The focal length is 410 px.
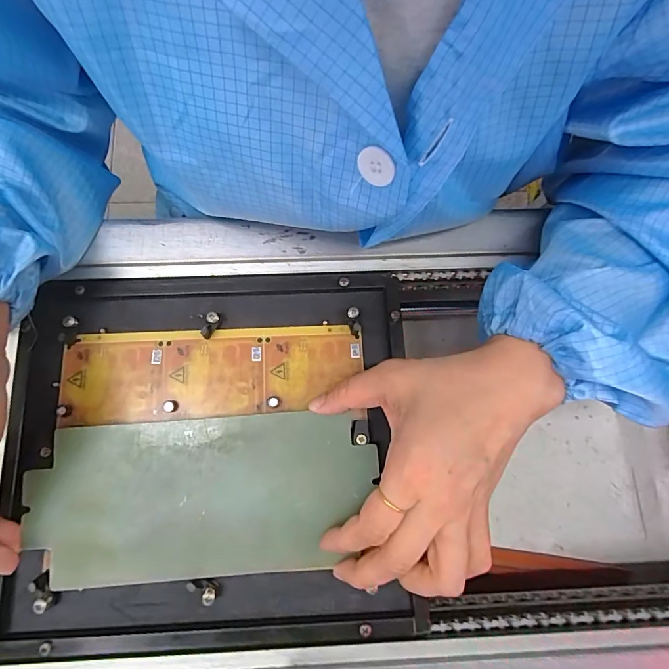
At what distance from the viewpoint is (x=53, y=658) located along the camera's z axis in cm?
24.4

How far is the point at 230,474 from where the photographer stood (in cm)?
26.7

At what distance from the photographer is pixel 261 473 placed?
0.885 ft

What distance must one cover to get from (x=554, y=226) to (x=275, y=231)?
0.191 m

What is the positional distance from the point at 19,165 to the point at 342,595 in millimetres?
338

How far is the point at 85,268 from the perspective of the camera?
288 millimetres

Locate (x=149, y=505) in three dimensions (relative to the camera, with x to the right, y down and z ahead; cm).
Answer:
(-11.8, 10.8, 26.0)

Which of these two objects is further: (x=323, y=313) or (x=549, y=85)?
(x=323, y=313)

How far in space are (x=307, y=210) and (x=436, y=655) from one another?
0.282 m

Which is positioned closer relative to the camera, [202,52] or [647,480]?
[202,52]

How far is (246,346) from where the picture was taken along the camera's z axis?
29.8 cm

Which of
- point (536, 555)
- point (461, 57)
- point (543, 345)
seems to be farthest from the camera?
point (536, 555)

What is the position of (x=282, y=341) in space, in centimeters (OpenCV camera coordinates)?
(-3.9, 0.4, 30.2)

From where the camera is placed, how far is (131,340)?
0.956ft

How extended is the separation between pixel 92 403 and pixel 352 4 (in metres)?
0.278

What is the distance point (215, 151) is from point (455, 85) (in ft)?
0.397

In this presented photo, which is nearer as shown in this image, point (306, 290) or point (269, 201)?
point (269, 201)

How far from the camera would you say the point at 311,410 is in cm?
27.5

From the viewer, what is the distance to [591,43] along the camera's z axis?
17.8 cm

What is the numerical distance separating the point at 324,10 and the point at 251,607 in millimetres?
320

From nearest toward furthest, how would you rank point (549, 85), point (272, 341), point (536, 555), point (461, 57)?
point (461, 57) < point (549, 85) < point (272, 341) < point (536, 555)

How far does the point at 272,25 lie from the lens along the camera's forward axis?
0.149m

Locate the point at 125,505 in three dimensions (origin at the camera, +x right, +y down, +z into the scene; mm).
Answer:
(-133, 107, 259)
